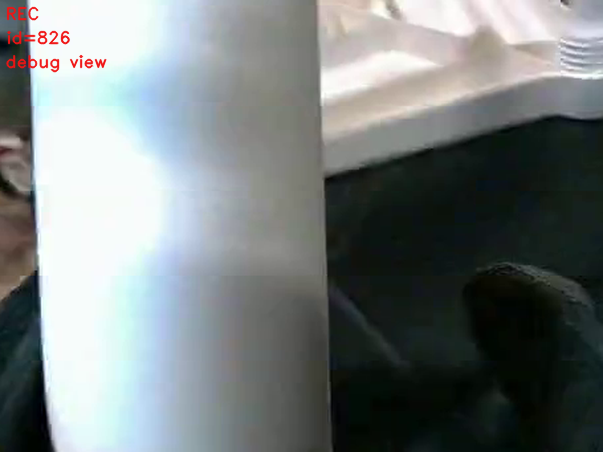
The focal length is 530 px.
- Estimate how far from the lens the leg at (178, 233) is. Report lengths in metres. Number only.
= 0.060
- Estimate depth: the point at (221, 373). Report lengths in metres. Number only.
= 0.062
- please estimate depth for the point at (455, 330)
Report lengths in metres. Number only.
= 0.306
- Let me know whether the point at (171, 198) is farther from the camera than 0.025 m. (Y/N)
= Y.
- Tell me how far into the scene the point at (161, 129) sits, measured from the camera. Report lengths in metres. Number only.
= 0.060
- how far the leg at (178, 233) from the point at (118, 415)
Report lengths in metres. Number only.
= 0.023
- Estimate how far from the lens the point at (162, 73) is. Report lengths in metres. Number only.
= 0.060
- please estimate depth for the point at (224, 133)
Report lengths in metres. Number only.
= 0.061
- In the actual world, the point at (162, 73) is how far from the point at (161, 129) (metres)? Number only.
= 0.006
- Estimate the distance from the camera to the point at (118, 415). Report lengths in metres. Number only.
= 0.061
